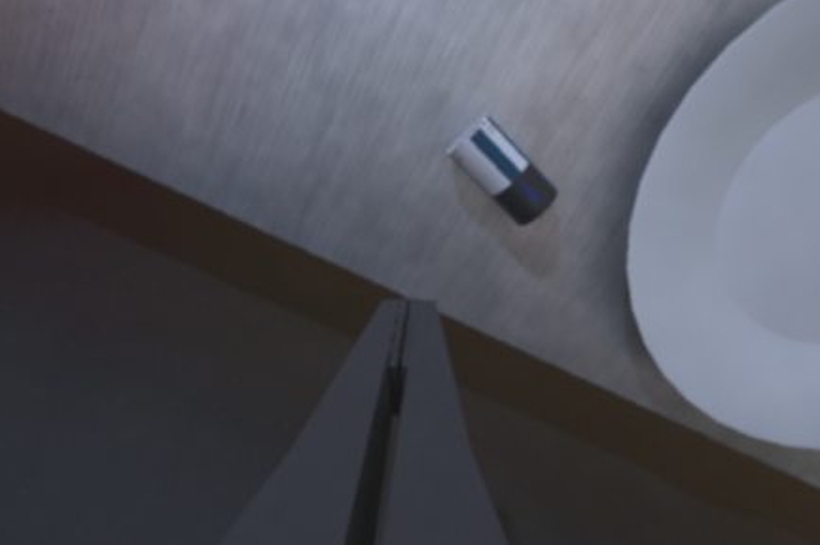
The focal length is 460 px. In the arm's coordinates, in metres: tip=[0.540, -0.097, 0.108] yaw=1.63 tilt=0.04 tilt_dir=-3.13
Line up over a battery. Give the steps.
Battery: pixel (502, 171)
Spot straight below the gripper: (428, 199)
Error right in the picture ~ 0.034 m
Error up in the picture ~ 0.020 m
Picture right, in the arm's axes = (cos(yaw), sin(yaw)) = (cos(1.63), sin(1.63)) = (-0.059, 0.998)
Picture up, in the arm's axes = (-sin(yaw), cos(yaw)) = (-0.998, -0.059)
Move = error right * picture right + error up * picture up = 0.034 * (-0.059, 0.998) + 0.020 * (-0.998, -0.059) = (-0.022, 0.033) m
Target = tip + move = (0.540, -0.097) + (-0.022, 0.033) = (0.518, -0.064) m
Distance to move = sqrt((-0.022)**2 + 0.033**2) = 0.040 m
Lined up before moving (within 0.02 m)? 0.040 >= 0.02, so no
